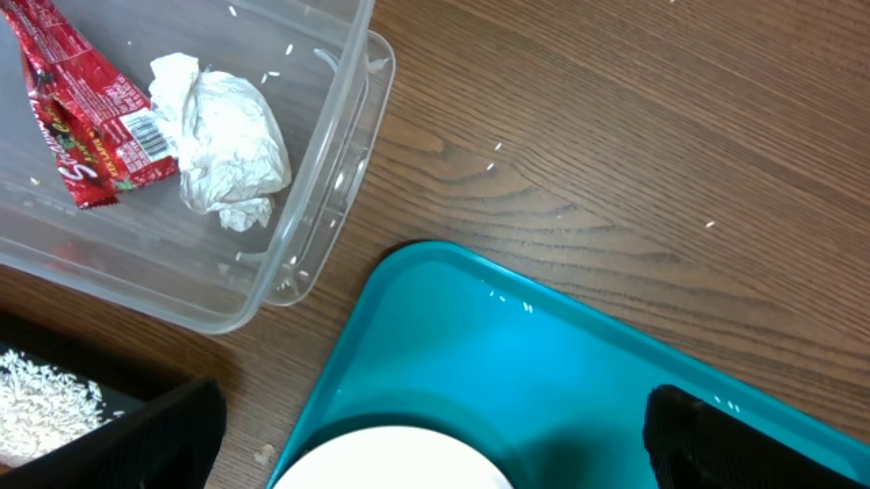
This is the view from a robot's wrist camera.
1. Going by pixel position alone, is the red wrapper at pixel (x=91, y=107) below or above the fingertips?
Above.
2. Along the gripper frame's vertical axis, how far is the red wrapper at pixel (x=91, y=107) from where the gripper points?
Up 3.5 centimeters.
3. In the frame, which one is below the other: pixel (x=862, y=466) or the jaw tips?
Pixel (x=862, y=466).
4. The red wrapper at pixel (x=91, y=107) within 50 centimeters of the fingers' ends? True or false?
True.
